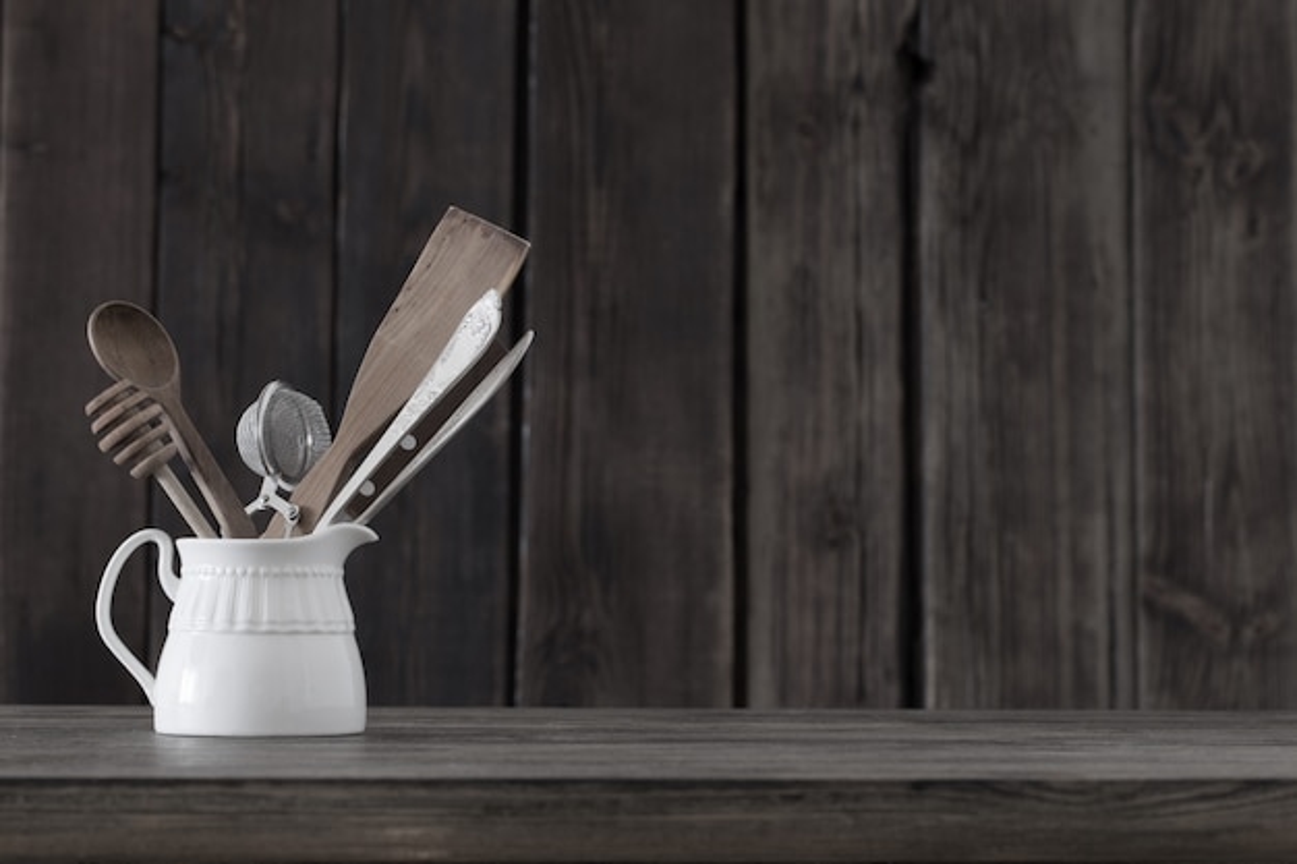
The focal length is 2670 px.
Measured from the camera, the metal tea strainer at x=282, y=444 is 152.8 centimeters away.
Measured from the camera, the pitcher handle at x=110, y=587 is 153.4 centimeters away.
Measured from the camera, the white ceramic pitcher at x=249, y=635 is 147.8 centimeters away.
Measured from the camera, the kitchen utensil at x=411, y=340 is 156.7 centimeters away.
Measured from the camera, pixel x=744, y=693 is 204.4 centimeters away.
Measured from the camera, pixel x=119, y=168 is 201.5 centimeters away.
